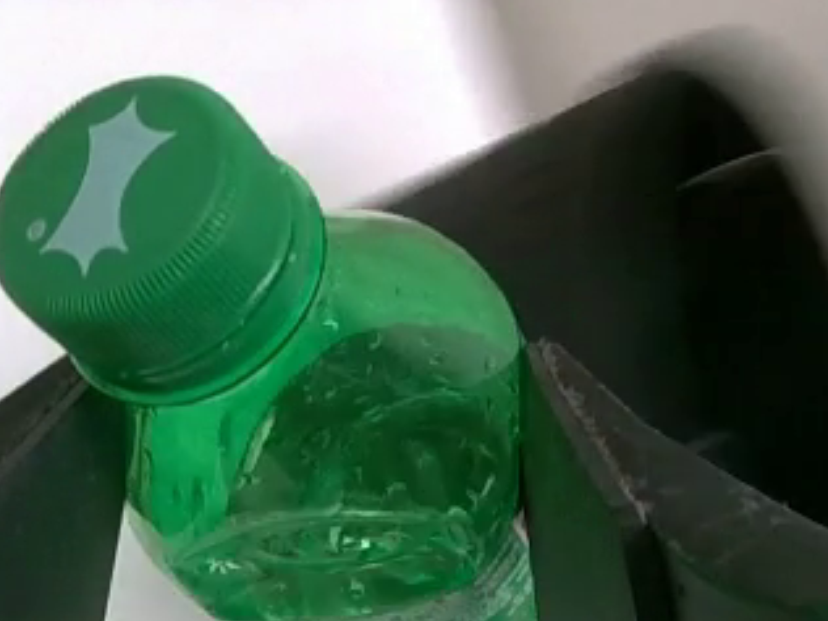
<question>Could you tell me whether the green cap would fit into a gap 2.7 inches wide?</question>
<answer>yes</answer>
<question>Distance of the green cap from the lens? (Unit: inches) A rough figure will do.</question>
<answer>4 inches</answer>
